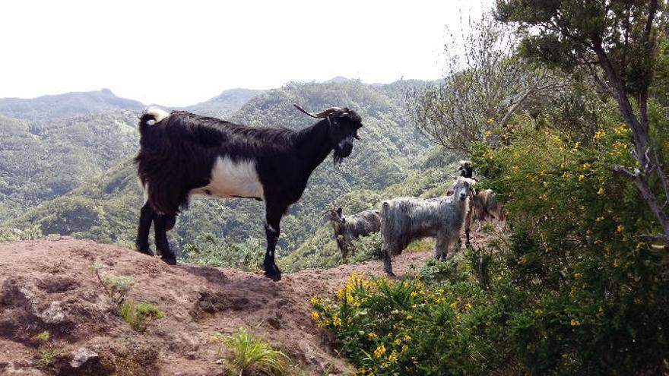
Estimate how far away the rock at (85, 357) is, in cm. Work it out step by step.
Opposite edges: (71, 366), (96, 352)
True size: about 23.4 cm
Size in pixels = sqrt((96 - 71)^2 + (366 - 352)^2) = 29 px
Focal length: about 530 px
Depth = focal length * true size / size in pixels = 530 * 23.4 / 29 = 427.7 cm
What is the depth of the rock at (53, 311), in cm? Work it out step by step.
Opposite edges: (39, 315), (65, 315)
True size: about 22.3 cm
Size in pixels = 65 - 39 = 26 px
Depth = focal length * true size / size in pixels = 530 * 22.3 / 26 = 454.6 cm
